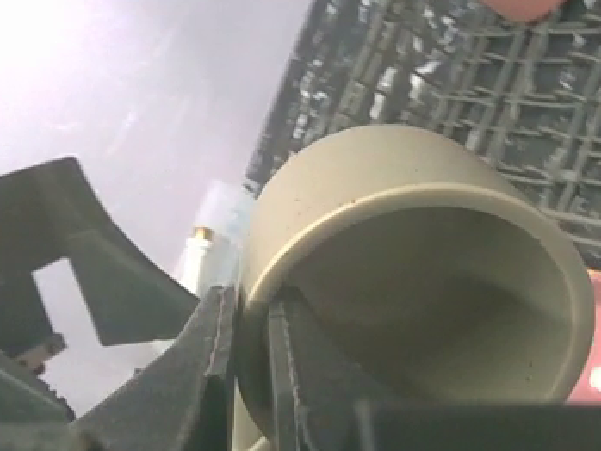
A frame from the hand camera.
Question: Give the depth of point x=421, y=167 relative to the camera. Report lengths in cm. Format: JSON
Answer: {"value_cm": 13.6}

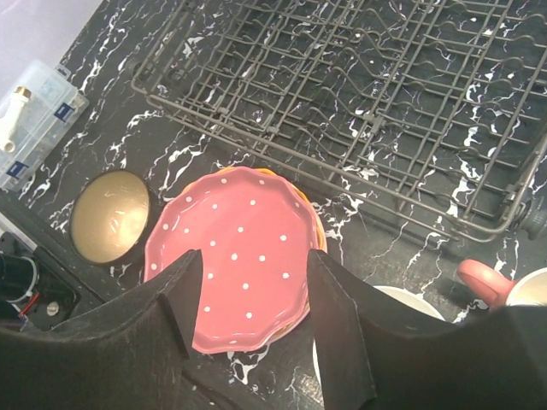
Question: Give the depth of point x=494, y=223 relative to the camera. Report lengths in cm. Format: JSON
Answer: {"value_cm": 37.8}

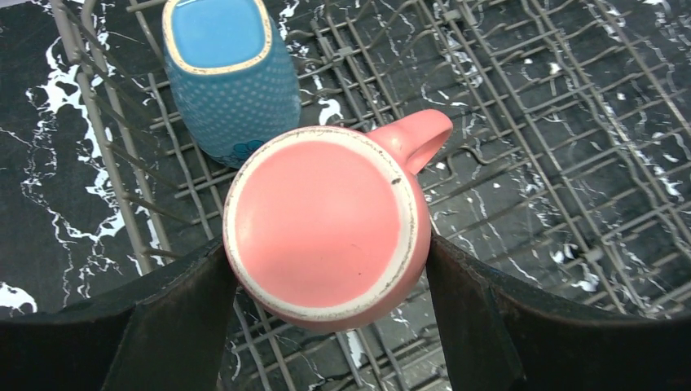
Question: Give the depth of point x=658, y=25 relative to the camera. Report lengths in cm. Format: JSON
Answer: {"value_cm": 34.0}

